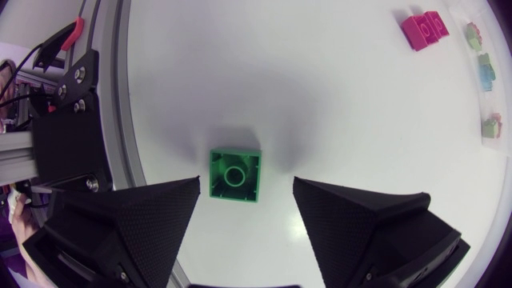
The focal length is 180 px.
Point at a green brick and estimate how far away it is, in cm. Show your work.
Pixel: (235, 163)
Opposite edges: (209, 173), (259, 176)
Apparent size = √((259 - 209)² + (176 - 173)²) = 50 px
Actual size ≈ 3.4 cm
Depth = focal length · actual size / apparent size = 180 · 3.4 / 50 = 12.2 cm
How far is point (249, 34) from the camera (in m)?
0.127
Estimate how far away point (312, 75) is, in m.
0.123
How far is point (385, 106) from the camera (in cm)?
11.7
